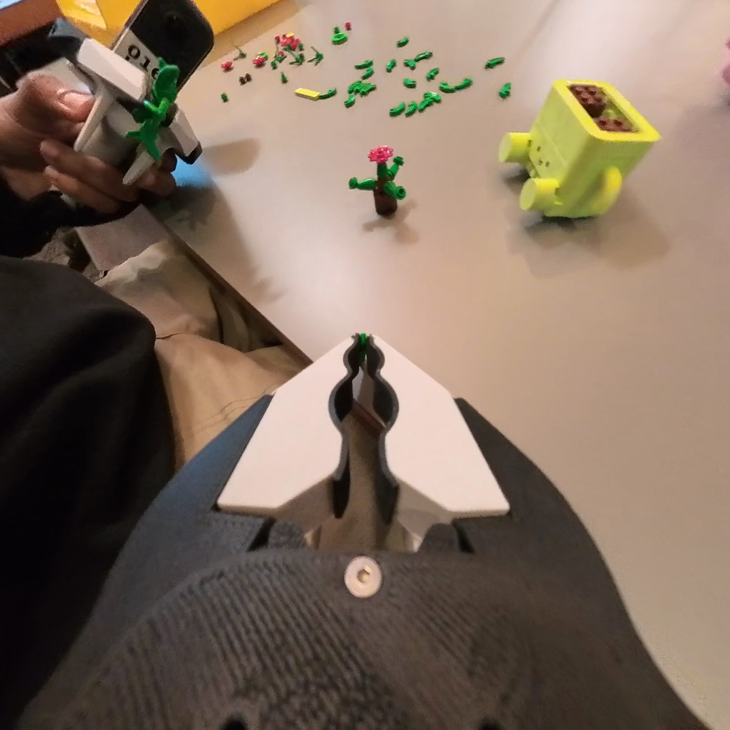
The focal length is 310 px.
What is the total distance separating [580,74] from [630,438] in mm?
303

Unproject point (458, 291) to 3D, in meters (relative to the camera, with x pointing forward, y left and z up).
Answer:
(0.174, -0.053, 0.042)

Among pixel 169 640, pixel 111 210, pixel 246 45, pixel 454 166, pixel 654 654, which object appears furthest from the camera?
pixel 246 45

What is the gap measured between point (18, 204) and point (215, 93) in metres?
0.249

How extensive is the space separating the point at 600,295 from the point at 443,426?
0.134 metres

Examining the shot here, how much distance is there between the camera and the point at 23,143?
0.211 m

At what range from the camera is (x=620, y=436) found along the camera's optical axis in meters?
0.126

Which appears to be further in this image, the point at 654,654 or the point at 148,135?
the point at 148,135

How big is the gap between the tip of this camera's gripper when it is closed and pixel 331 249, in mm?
87

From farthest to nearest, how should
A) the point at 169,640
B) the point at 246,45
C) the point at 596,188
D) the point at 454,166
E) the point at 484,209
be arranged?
the point at 246,45, the point at 454,166, the point at 484,209, the point at 596,188, the point at 169,640

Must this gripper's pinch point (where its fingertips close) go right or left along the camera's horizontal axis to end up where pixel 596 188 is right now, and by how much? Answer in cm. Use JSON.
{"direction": "right", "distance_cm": 12.4}

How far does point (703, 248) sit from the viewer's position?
0.159 metres

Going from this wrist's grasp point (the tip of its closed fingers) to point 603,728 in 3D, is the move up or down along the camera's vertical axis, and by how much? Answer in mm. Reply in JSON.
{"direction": "down", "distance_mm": 58}

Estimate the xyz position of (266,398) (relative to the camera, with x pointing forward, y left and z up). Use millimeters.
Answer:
(94, 30, -10)

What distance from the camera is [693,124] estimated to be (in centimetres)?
20.2

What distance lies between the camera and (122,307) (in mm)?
199

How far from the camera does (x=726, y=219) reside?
0.165m

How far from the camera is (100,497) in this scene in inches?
6.26

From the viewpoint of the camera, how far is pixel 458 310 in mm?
168

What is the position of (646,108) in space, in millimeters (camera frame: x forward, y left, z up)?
(217, -200, 181)

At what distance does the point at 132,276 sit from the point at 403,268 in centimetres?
27.8

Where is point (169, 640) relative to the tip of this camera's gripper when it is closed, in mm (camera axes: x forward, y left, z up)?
(-110, 27, -53)

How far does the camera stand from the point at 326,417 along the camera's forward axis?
86 mm

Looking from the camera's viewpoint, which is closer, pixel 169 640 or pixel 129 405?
pixel 169 640

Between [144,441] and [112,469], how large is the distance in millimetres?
21

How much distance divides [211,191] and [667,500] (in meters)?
0.351

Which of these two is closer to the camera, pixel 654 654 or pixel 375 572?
pixel 375 572
